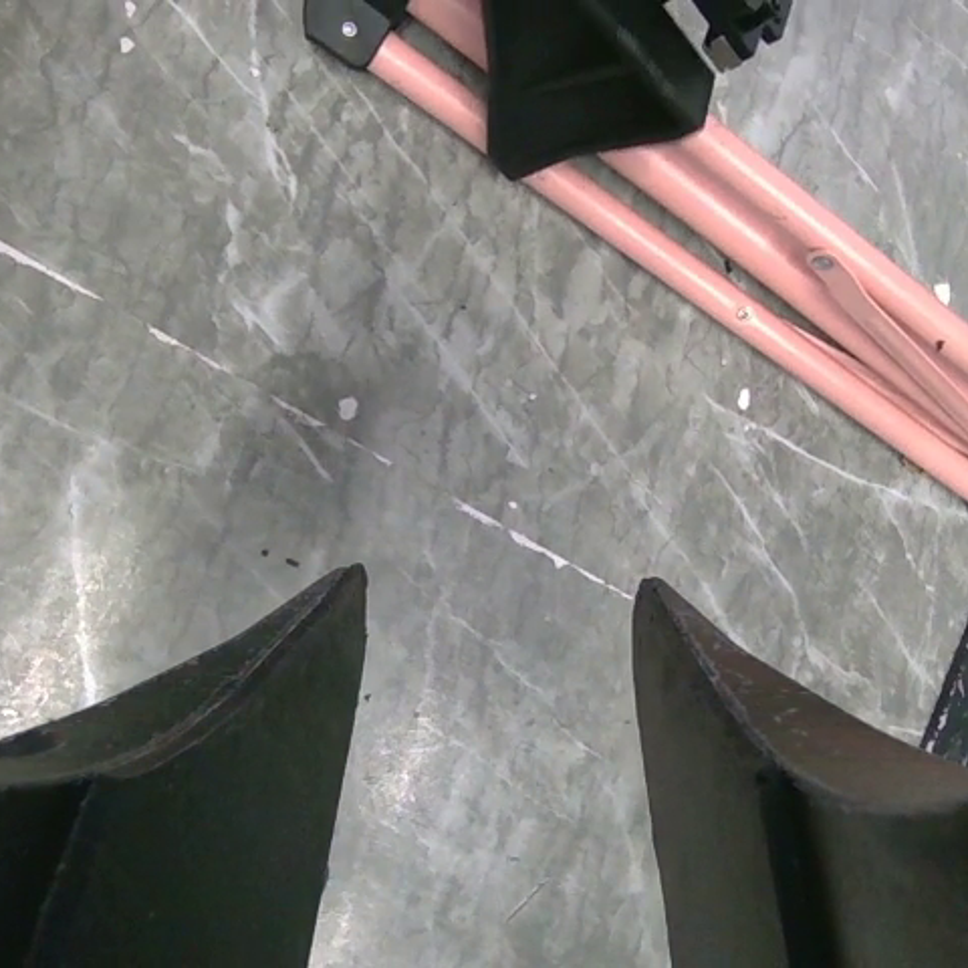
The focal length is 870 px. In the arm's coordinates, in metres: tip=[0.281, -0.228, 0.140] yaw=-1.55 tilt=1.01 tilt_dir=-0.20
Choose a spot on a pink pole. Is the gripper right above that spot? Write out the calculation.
Pink pole: at (402, 65)
Going straight down, the gripper lands at: (379, 577)
Error right in the image ≈ -0.001 m
Error up in the image ≈ 0.157 m
Image right, in the arm's axes = (cos(yaw), sin(yaw)) = (cos(-1.55), sin(-1.55)) = (0.021, -1.000)
Image up, in the arm's axes = (-sin(yaw), cos(yaw)) = (1.000, 0.021)
Move = error right × image right + error up × image up = -0.001 × (0.021, -1.000) + 0.157 × (1.000, 0.021) = (0.157, 0.004) m
Goal = tip + move = (0.281, -0.228) + (0.157, 0.004) = (0.438, -0.224) m
Distance to move = √(0.157² + 0.004²) = 0.157 m
Lined up (within 0.02 m)? 0.157 ≥ 0.02, so no
